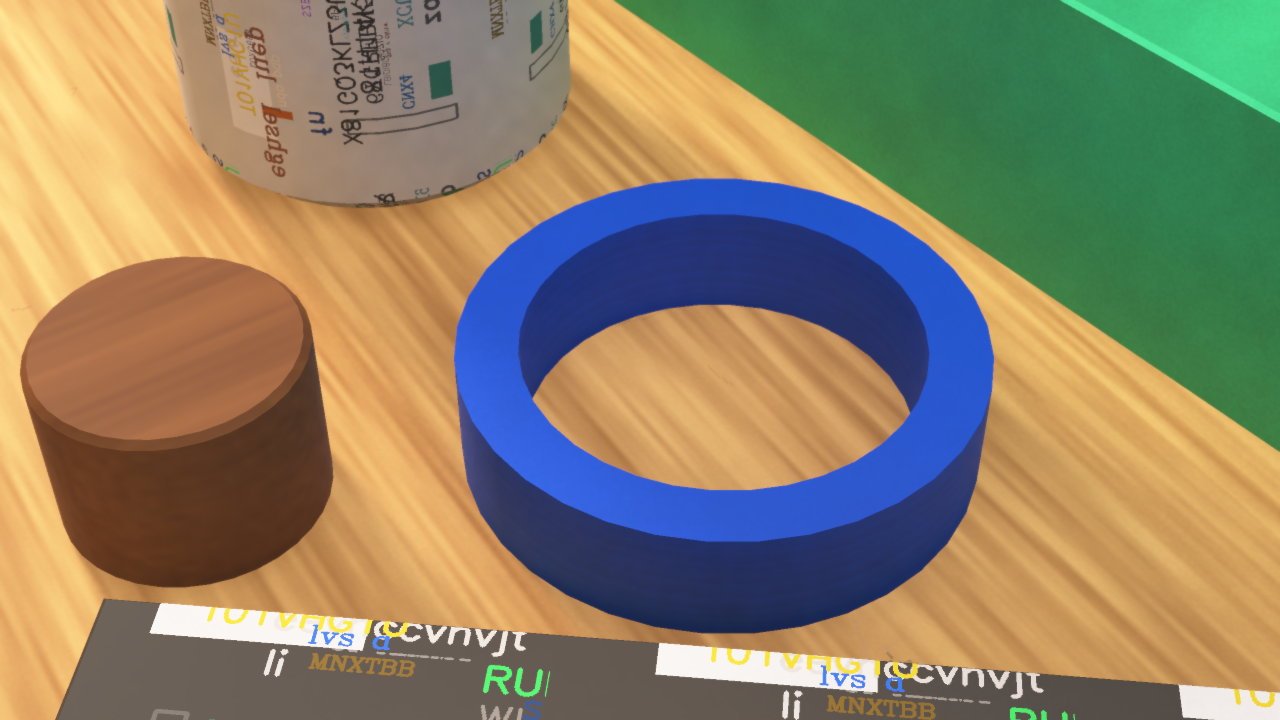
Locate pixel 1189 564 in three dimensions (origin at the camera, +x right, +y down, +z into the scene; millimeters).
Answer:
(99, 37, 348)

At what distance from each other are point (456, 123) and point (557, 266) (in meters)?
0.054

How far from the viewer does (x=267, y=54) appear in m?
0.394

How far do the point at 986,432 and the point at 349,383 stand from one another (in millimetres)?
126

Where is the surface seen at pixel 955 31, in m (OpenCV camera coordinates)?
(0.064, -0.067, 0.390)

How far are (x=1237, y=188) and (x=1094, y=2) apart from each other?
14.5 cm

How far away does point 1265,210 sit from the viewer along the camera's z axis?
0.345 meters

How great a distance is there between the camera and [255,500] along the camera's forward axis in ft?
1.102

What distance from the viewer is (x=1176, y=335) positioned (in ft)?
1.239

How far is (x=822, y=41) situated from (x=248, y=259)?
0.134 m

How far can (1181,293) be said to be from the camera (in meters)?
0.372

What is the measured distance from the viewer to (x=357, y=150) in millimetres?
407

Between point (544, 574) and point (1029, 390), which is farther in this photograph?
point (1029, 390)

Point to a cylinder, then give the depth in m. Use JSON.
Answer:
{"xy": [180, 420], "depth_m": 0.323}

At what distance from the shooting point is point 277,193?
429mm

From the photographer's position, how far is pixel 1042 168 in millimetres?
387

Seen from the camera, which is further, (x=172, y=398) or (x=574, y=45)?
(x=574, y=45)

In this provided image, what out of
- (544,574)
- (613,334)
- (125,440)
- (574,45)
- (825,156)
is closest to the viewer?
(125,440)
